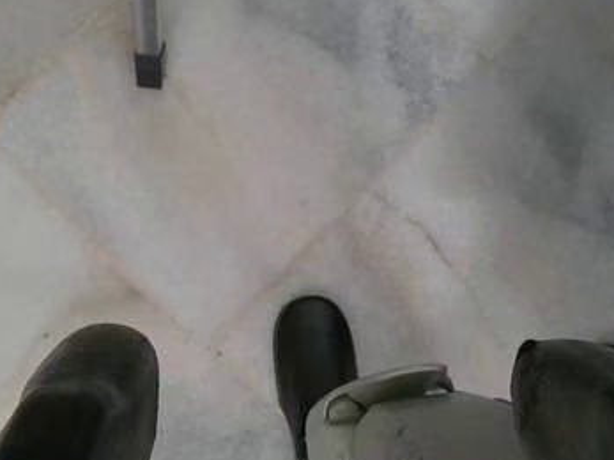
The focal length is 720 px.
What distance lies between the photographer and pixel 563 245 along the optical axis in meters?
0.661

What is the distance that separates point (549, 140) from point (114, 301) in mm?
415

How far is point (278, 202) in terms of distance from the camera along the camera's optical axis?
2.112ft

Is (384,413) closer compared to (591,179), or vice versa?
(384,413)

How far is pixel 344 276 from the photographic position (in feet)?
2.118

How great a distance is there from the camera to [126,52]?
636 millimetres

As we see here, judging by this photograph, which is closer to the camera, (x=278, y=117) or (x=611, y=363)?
(x=611, y=363)

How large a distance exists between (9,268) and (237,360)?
218mm

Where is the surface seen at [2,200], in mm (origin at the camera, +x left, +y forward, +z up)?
(267, 626, 26)

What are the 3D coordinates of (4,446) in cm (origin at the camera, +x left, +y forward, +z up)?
(2.8, 6.5, -2.0)

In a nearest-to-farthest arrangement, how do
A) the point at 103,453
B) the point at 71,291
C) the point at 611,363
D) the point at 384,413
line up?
the point at 103,453
the point at 611,363
the point at 384,413
the point at 71,291

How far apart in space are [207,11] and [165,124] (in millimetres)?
105

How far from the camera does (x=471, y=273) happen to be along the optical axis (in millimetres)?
654

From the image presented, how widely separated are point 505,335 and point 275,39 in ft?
1.097

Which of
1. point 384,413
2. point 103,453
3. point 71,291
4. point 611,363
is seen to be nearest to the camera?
point 103,453

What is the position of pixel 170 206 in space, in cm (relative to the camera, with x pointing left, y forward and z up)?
(11.9, 63.6, 2.0)

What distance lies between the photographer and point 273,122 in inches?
25.41

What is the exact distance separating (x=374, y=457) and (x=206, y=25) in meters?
0.463

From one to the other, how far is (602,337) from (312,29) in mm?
381

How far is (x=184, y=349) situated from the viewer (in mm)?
632

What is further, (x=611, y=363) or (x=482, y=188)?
(x=482, y=188)

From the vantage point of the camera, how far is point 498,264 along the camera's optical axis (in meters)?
0.656

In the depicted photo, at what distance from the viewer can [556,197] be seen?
66.2 centimetres
